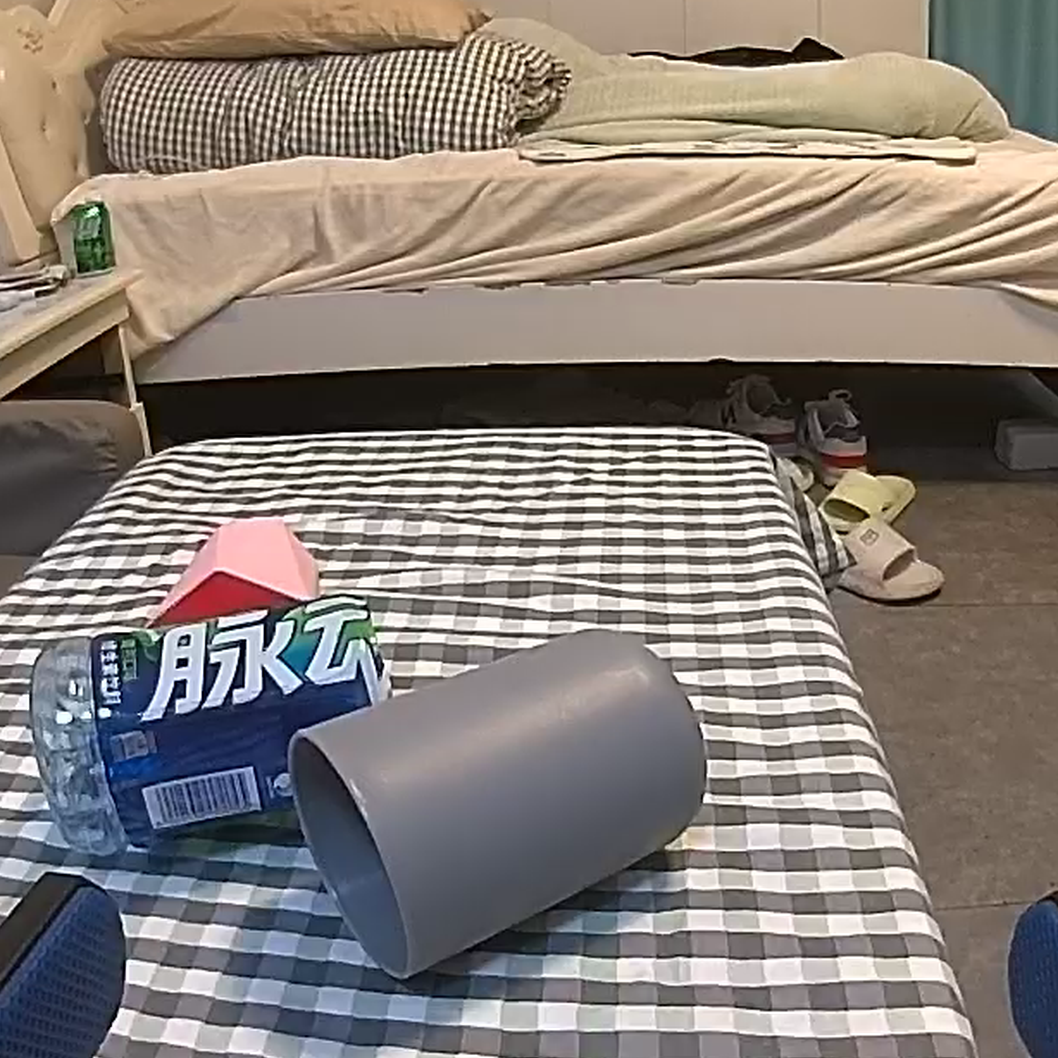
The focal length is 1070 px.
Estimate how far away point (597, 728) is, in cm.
27.8
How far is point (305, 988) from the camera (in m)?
0.269
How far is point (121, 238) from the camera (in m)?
1.636
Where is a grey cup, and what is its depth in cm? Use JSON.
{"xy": [464, 803], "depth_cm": 25.4}
